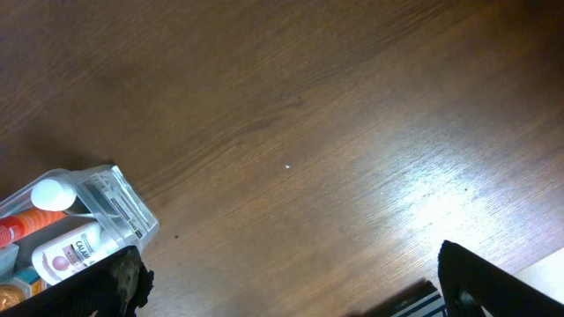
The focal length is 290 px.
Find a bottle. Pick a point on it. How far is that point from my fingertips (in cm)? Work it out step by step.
Where the fingertips would meet: pixel (278, 262), depth ≈ 9.5 cm
Bottle: pixel (20, 224), depth ≈ 30.4 cm
Forward = object depth − fingertip depth = 30.4 − 9.5 = 20.9 cm
Right of the fingertips ≈ -27.8 cm
Down from the fingertips ≈ 3.8 cm
Total distance = √(forward² + right² + down²) = √(20.9² + (-27.8)² + 3.8²) = 35.0 cm
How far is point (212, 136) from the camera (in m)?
0.37
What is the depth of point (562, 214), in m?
0.40
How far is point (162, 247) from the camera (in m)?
0.40
